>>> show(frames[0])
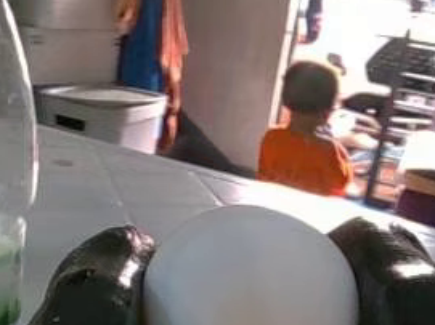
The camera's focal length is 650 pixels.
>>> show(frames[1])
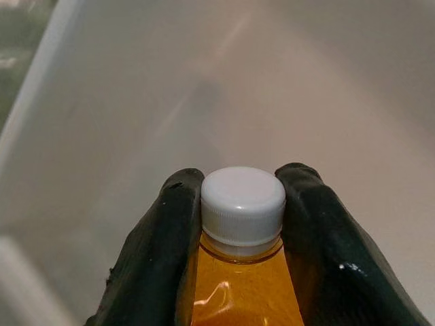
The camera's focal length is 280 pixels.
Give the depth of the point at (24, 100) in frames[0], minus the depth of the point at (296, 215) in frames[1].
0.167 m.
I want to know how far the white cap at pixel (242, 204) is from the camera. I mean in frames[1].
0.076 m.
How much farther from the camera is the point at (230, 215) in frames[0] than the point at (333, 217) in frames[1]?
0.024 m.
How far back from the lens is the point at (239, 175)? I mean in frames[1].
0.088 m.
